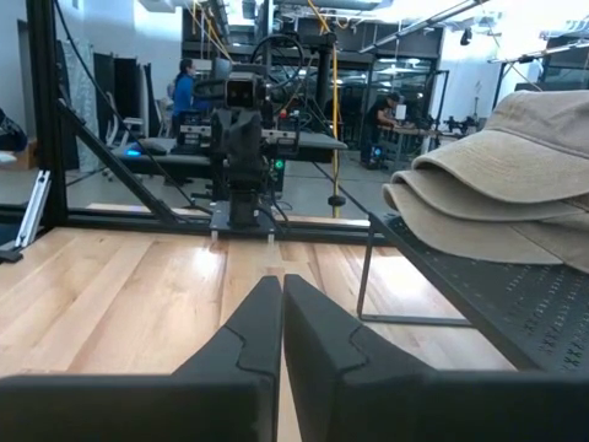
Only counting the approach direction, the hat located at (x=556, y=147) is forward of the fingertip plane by 23.8 cm.
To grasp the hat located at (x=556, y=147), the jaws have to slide right.
